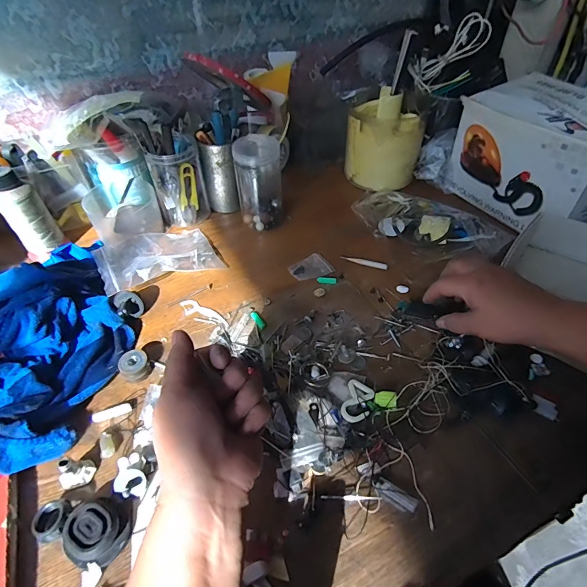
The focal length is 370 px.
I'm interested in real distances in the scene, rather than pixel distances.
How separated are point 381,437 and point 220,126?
45.7 centimetres

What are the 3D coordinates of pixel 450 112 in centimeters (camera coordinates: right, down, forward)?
(25.0, -28.7, 58.3)

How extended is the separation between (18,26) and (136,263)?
1.141 ft

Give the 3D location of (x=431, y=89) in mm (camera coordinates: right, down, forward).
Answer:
(221, -327, 588)

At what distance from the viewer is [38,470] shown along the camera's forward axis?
0.327 meters

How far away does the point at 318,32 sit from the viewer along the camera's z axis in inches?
25.75

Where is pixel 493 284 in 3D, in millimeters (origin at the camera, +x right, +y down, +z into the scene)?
(180, -8, 329)

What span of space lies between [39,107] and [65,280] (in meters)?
0.305

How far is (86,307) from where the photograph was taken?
42.7 cm

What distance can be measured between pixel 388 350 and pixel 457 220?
0.256 m

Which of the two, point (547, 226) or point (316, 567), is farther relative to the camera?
point (547, 226)

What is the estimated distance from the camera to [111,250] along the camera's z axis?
1.650 feet

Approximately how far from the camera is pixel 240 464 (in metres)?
0.223

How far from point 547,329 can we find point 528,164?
10.88 inches

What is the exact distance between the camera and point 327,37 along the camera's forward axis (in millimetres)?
664

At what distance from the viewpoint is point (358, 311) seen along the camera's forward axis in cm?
44.6

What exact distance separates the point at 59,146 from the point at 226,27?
0.325 meters

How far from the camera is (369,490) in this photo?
302mm

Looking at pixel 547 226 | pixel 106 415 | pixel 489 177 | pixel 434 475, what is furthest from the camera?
pixel 489 177

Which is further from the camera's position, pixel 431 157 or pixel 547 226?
pixel 431 157

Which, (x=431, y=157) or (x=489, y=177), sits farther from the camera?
(x=431, y=157)

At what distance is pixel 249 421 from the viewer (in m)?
0.250

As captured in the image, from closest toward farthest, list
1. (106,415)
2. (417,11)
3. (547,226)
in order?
(106,415) → (547,226) → (417,11)
